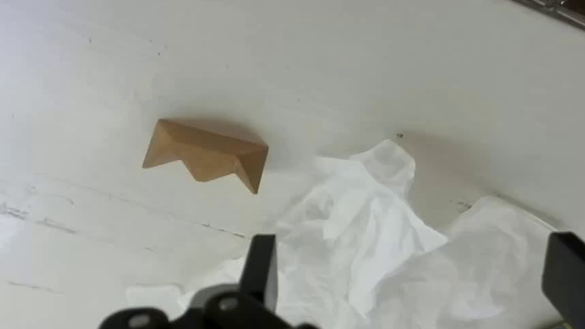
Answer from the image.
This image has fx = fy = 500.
- What's the distance to the point at (253,326) from the camera position in cm?
- 10.5 centimetres
- how far apart the point at (156,272) and the point at (528,175)
Measure in cm.
- 24.2 centimetres
- What's the camera's distance to the point at (216,273) in cm?
- 33.2 centimetres
- What's the depth of the point at (528,175) in this frame in cm?
- 27.8 centimetres
- Which is at a greater distance from the camera, the point at (495,185) or the point at (156,272)?
- The point at (156,272)
- Depth to the point at (179,240), please. Measure in cm.
- 32.5 centimetres
- Looking at this photo, what's the depth of the point at (136,232) in cm?
- 32.6 centimetres
